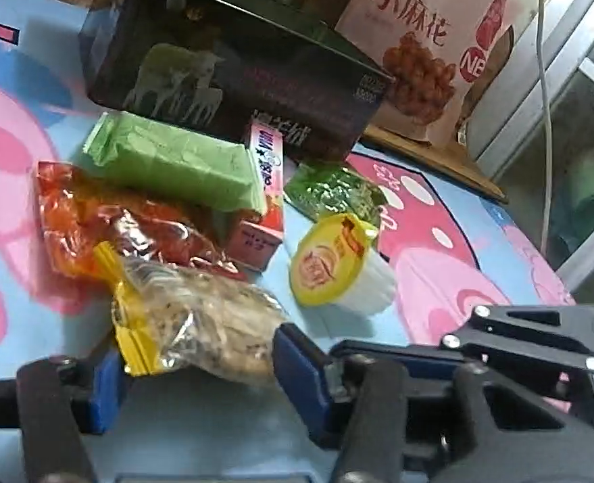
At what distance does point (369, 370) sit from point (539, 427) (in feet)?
0.130

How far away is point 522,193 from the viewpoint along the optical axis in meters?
0.759

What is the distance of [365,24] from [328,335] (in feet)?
1.228

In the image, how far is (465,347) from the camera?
0.181 m

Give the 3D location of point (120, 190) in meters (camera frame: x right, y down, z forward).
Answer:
(-0.077, -0.022, 0.211)

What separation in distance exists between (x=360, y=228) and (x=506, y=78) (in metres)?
0.644

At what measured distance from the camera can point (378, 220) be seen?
0.346 metres

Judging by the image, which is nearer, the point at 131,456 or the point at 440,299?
the point at 131,456

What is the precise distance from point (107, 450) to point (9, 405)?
0.201 feet

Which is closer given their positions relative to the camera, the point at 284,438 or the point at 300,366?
the point at 300,366

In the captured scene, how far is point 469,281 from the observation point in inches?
14.88

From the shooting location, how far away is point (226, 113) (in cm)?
31.0

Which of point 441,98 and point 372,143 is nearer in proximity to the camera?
point 372,143

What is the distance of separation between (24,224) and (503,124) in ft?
2.497

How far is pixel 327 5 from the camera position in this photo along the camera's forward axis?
20.39 inches

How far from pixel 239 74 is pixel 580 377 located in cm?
24.6

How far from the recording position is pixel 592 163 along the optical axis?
2.178ft

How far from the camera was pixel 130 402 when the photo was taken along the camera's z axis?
0.152 metres

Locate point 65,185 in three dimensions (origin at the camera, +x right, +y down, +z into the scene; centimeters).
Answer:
(-9.8, -2.3, 19.7)

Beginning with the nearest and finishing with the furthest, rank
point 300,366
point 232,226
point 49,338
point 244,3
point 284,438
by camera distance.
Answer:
point 300,366, point 49,338, point 284,438, point 232,226, point 244,3

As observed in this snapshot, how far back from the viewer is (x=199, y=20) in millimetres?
258

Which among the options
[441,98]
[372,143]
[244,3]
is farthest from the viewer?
[441,98]

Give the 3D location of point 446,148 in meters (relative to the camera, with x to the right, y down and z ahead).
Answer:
(0.203, -0.121, 0.646)
